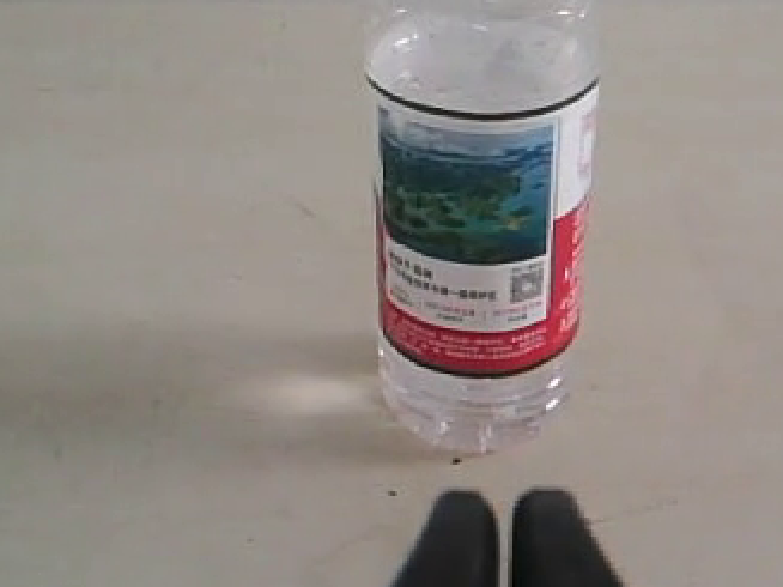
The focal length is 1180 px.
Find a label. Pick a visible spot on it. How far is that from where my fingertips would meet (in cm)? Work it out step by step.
Where the fingertips would meet: pixel (517, 568), depth ≈ 12.0 cm
Label: pixel (482, 192), depth ≈ 31.7 cm
Ahead = object depth - fingertip depth = 31.7 - 12.0 = 19.7 cm
Right of the fingertips ≈ -1.0 cm
Down from the fingertips ≈ -4.9 cm
Distance = sqrt(ahead^2 + right^2 + down^2) = sqrt(19.7^2 + (-1.0)^2 + (-4.9)^2) = 20.3 cm
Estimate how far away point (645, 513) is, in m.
0.355
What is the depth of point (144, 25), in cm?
64.5
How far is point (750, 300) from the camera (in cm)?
44.7
